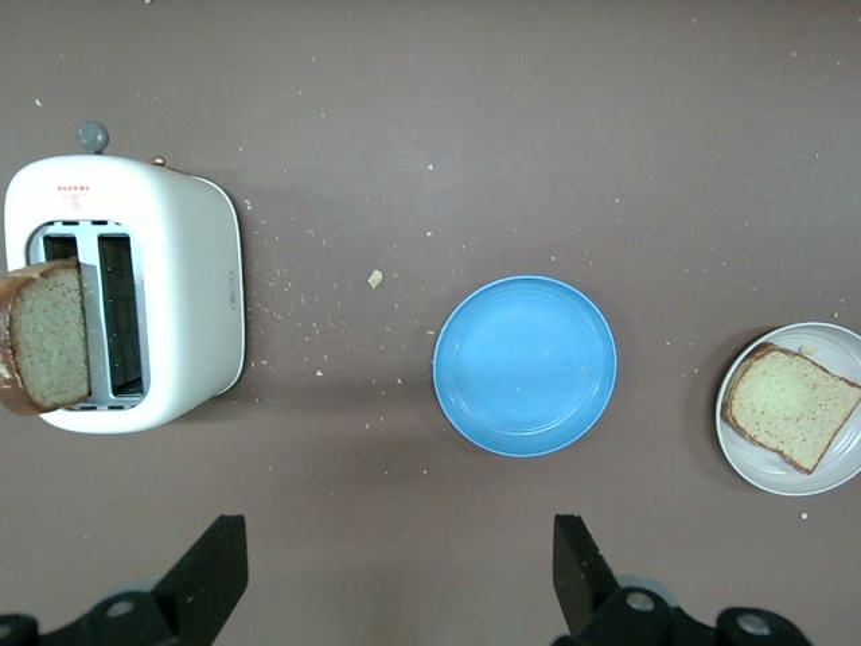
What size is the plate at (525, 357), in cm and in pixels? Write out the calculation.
Actual size ≈ 19.8 cm
Opposite edges: (433, 366), (615, 366)
Size in the image = 615 - 433 = 182 px
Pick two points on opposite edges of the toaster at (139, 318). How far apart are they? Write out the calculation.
Actual size ≈ 23.1 cm
Opposite edges: (99, 140), (163, 422)
Size in the image = √((163 - 99)² + (422 - 140)²) = 289 px
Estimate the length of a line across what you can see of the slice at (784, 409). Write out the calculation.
Actual size ≈ 10.9 cm
Opposite edges: (762, 445), (814, 362)
Size in the image = √((814 - 762)² + (445 - 362)²) = 98 px
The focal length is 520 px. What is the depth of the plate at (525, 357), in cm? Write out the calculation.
Depth = focal length × actual size / size in the image = 520 × 19.8 / 182 = 56.6 cm
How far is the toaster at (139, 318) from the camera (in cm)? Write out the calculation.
Depth = focal length × actual size / size in the image = 520 × 23.1 / 289 = 41.6 cm
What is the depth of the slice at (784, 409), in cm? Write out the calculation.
Depth = focal length × actual size / size in the image = 520 × 10.9 / 98 = 57.8 cm
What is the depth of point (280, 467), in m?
0.593
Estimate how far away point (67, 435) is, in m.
0.581
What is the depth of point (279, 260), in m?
0.562
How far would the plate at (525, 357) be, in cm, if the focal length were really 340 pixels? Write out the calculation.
Depth = focal length × actual size / size in the image = 340 × 19.8 / 182 = 37.0 cm
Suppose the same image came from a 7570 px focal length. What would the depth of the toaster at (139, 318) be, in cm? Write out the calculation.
Depth = focal length × actual size / size in the image = 7570 × 23.1 / 289 = 605.1 cm
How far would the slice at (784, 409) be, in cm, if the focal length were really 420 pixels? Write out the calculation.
Depth = focal length × actual size / size in the image = 420 × 10.9 / 98 = 46.7 cm
